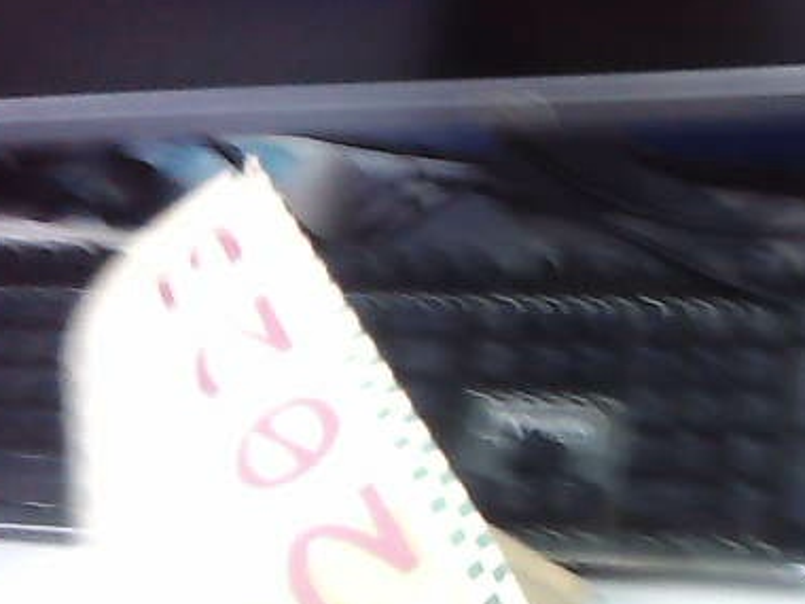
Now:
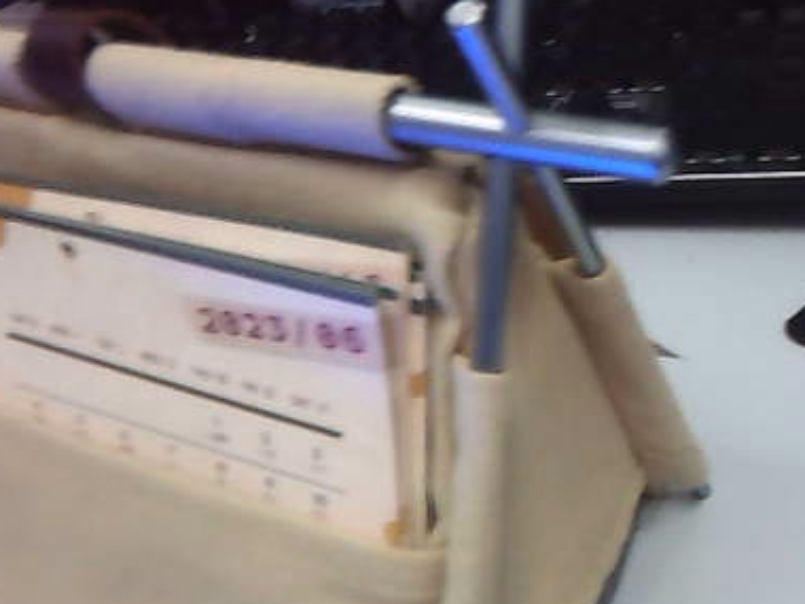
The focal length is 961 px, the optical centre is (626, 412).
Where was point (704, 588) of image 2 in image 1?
out of view
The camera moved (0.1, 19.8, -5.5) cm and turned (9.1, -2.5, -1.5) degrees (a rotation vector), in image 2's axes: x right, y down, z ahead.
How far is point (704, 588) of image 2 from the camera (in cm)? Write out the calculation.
Same point in image 1: out of view, so can't triangulate
Depth by eye ≈ 25.3 cm
